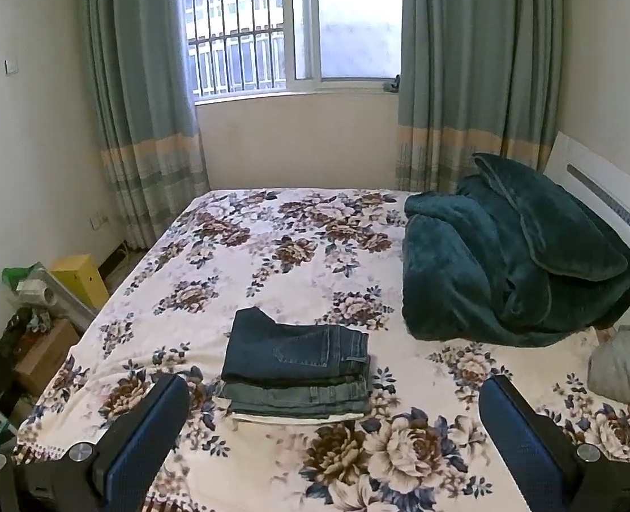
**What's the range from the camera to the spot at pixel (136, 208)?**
210 centimeters

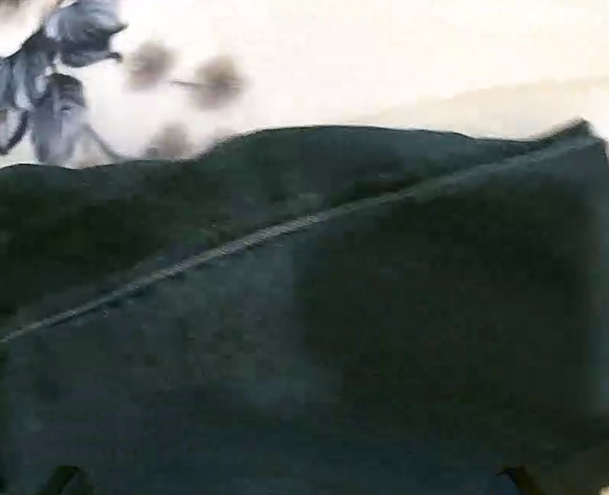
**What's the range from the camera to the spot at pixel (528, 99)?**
23 centimeters

